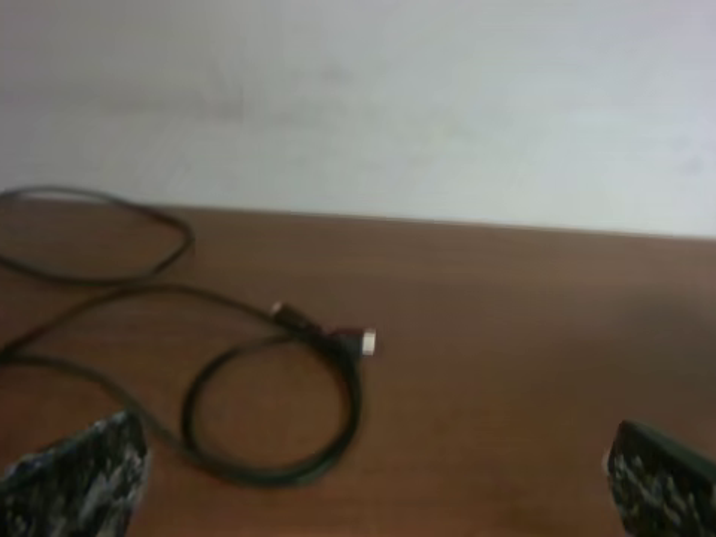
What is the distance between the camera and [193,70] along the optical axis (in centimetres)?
55.6

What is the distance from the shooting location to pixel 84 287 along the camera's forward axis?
0.46 metres

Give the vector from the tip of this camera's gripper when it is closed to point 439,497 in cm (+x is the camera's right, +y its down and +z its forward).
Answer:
(4.3, 10.0, 18.4)

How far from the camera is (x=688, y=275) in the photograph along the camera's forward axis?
0.53 metres

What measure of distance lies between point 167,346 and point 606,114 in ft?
1.75

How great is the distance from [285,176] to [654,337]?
44.4 cm

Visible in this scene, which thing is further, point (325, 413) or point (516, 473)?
point (325, 413)

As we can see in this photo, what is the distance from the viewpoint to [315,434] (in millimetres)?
318

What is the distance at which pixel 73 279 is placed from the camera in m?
0.47

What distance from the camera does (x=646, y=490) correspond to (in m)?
0.08

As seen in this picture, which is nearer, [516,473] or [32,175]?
[516,473]

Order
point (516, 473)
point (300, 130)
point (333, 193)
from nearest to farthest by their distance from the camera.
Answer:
point (516, 473), point (300, 130), point (333, 193)

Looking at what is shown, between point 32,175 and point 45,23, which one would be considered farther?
point 32,175

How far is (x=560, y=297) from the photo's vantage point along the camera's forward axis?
1.569 ft

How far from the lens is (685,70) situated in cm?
52.8

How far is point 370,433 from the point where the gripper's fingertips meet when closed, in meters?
0.24

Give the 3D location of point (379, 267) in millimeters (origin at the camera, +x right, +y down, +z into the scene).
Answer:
(24, -1, 519)

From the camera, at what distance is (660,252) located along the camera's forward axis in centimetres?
58.0

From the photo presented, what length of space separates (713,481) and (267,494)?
25.6 cm

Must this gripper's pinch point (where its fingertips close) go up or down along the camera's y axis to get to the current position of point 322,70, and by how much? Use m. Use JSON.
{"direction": "up", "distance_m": 0.257}

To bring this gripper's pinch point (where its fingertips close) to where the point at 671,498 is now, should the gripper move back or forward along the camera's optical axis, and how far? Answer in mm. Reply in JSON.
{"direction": "back", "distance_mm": 21}

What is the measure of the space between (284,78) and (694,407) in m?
0.51

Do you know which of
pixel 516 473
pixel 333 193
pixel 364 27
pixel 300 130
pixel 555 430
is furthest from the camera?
pixel 333 193

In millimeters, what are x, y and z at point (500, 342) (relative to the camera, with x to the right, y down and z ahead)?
(124, 64, 412)

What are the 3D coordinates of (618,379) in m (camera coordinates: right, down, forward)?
(0.209, 0.089, 0.374)

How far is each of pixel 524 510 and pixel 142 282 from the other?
1.253ft

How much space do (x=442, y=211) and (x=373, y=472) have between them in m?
0.40
